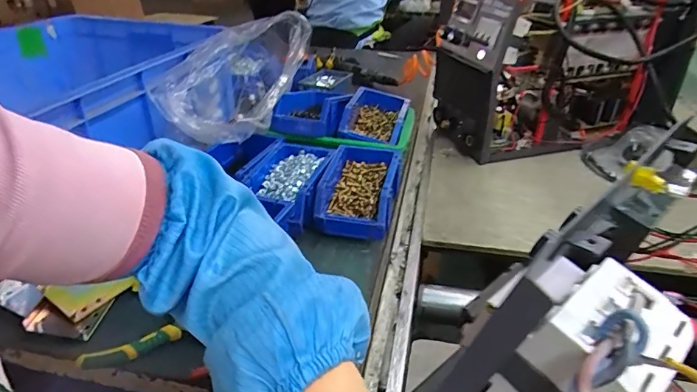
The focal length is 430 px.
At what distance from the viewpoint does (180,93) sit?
2.258 feet

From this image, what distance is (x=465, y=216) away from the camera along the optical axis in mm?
688

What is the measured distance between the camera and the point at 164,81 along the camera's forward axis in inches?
26.60

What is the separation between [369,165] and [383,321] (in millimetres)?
260

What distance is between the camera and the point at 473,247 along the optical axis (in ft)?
2.030

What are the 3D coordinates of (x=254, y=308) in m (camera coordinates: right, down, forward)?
(-0.059, 0.070, 0.269)

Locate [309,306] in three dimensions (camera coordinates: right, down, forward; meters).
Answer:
(-0.024, 0.069, 0.271)

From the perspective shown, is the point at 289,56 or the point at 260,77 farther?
the point at 260,77

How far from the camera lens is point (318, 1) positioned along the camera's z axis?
192.6 centimetres

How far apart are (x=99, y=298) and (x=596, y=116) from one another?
0.975 meters

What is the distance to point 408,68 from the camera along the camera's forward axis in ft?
3.614

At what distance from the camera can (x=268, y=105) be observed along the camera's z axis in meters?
0.634

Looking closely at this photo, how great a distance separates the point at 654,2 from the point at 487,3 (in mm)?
404

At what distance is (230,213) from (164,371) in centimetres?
23.6

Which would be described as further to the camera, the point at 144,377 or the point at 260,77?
the point at 260,77

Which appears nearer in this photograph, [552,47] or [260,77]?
[552,47]

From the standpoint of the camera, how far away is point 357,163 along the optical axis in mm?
681

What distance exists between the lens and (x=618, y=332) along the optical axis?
0.157m

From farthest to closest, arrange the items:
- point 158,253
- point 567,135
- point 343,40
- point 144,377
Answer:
1. point 343,40
2. point 567,135
3. point 144,377
4. point 158,253

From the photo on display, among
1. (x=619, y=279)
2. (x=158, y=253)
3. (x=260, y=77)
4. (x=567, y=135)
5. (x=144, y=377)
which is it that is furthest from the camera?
(x=567, y=135)

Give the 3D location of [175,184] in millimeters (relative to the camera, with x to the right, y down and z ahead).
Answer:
(-112, -7, 282)

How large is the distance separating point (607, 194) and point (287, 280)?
194 mm

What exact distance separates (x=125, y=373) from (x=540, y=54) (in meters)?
0.807
